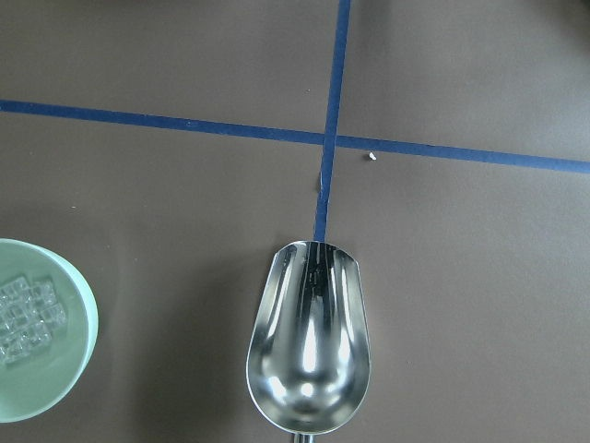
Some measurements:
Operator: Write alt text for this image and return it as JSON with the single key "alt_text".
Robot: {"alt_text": "Overhead view of an empty silver scoop beside a pale green bowl-like container on a grey-brown surface with blue lines"}
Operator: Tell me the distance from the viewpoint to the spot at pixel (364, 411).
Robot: approximately 373 millimeters
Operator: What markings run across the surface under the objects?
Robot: Dark blue lines cross each other on the grey-brown surface.
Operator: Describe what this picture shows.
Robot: A shiny metal scoop and a pale green round container holding clear, lumpy pieces sit on a grey-brown surface crossed by blue lines.
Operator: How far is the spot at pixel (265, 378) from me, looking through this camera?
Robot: approximately 351 millimeters
